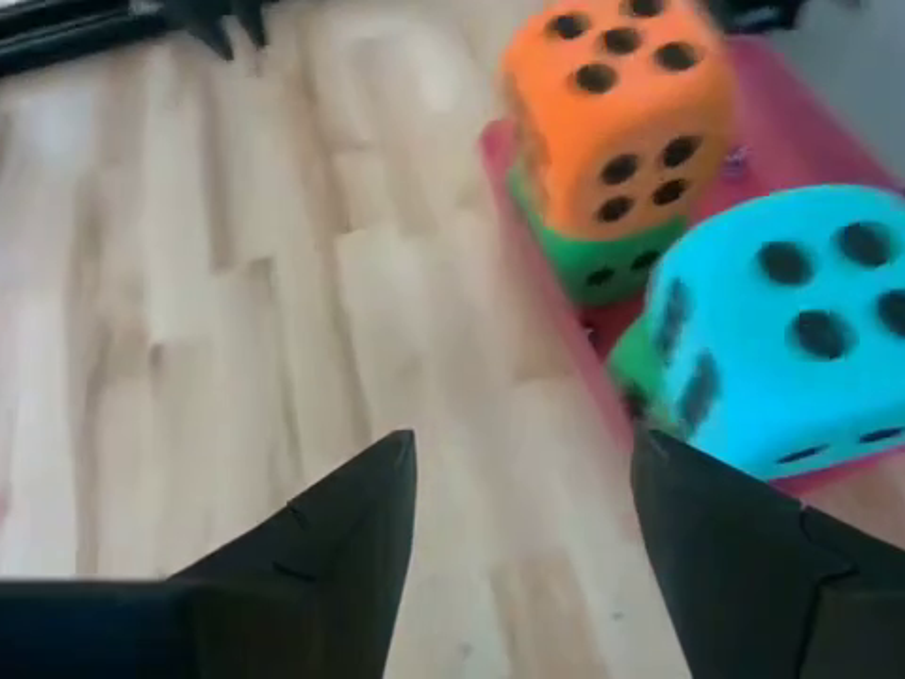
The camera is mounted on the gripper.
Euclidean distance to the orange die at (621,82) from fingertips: 17.5 cm
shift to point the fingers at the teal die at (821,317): right: 9.3 cm, up: 0.2 cm
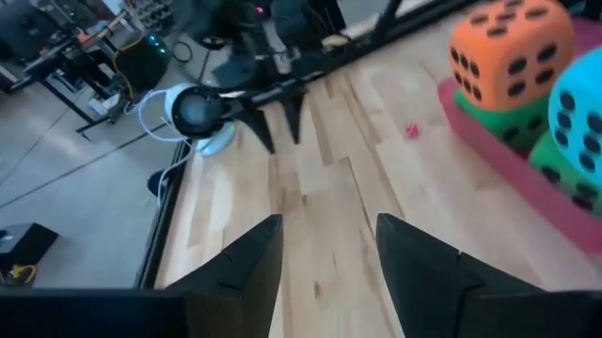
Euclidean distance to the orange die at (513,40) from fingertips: 26.8 cm
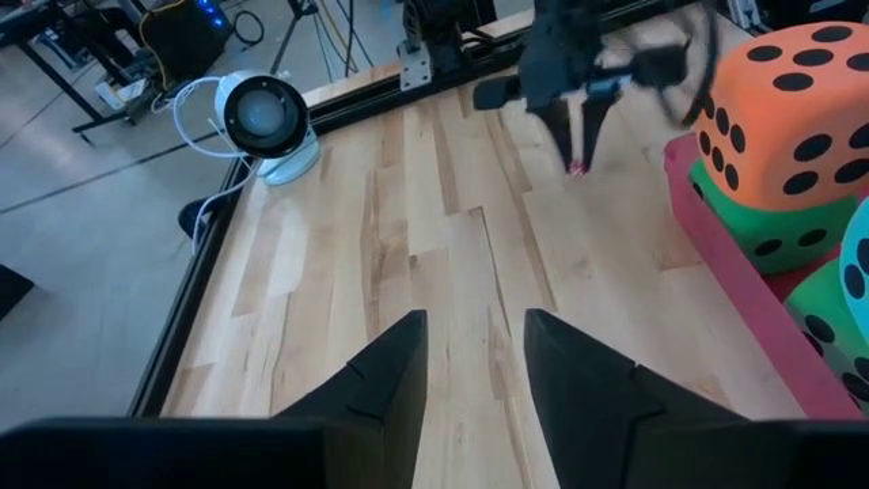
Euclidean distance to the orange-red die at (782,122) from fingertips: 21.7 cm
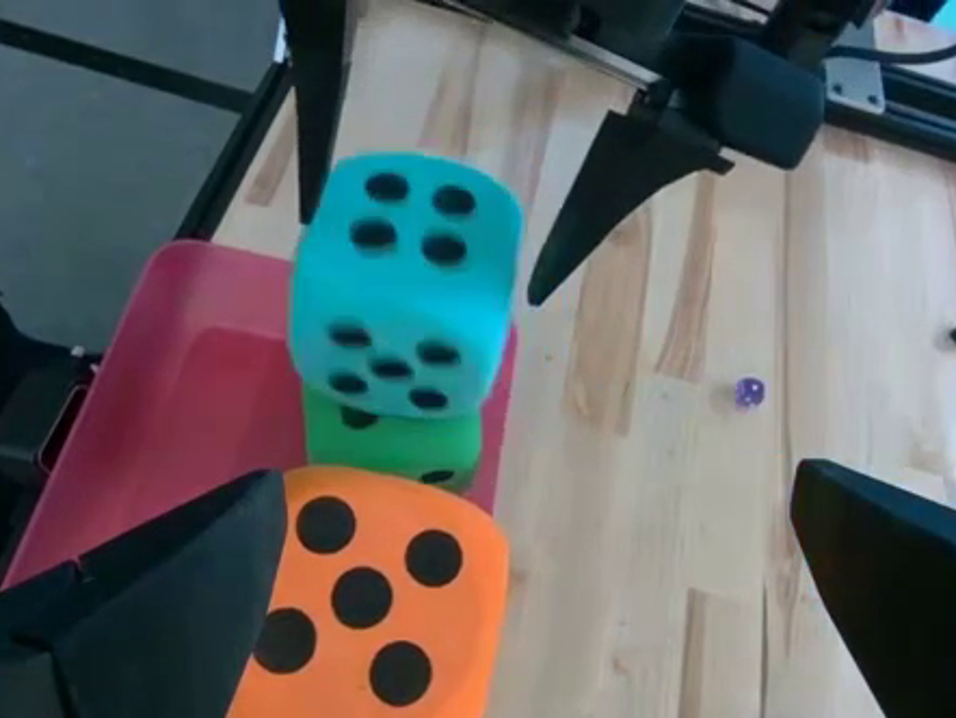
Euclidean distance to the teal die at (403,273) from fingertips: 15.5 cm
